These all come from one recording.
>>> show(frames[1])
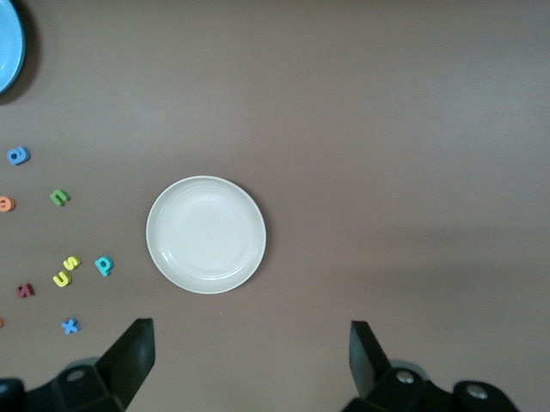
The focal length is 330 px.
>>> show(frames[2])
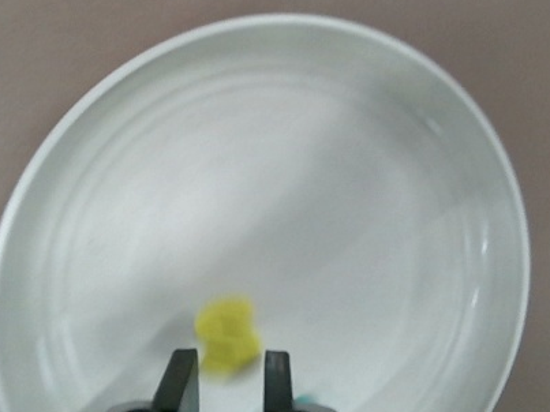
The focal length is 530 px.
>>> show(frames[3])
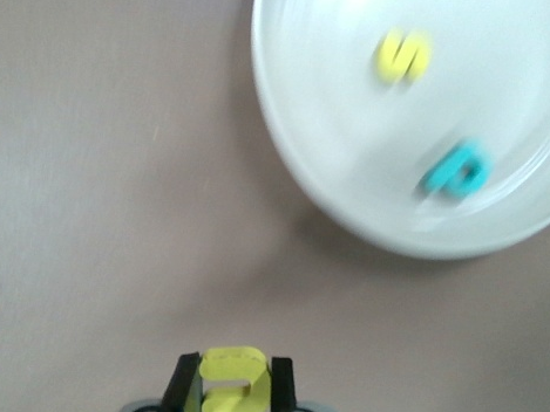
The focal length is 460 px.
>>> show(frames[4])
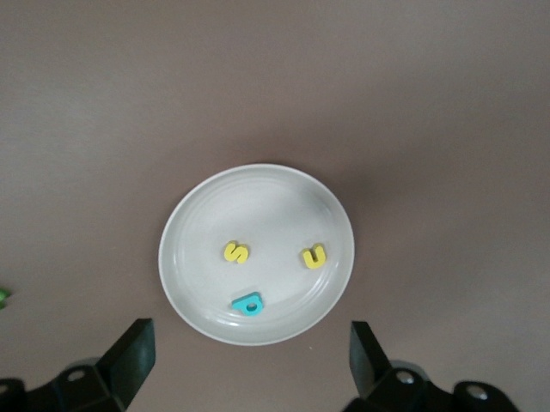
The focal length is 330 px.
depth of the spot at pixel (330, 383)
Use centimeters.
42.5 cm.
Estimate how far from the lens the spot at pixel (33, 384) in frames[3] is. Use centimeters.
21.7 cm.
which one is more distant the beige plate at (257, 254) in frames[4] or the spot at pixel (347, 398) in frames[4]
The spot at pixel (347, 398) in frames[4].
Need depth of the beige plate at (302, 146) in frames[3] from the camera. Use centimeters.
20.9 cm.
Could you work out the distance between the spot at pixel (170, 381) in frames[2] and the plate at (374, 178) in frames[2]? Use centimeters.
11.3 cm.
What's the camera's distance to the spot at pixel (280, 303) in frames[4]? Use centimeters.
37.6 cm.
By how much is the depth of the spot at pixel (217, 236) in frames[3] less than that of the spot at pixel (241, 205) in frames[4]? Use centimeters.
11.3 cm.
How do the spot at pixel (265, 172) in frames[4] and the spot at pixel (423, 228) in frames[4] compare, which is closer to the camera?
The spot at pixel (265, 172) in frames[4].
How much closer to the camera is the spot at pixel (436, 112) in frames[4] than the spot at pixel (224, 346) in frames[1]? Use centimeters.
24.5 cm.
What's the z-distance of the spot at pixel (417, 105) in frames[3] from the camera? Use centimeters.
23.1 cm.
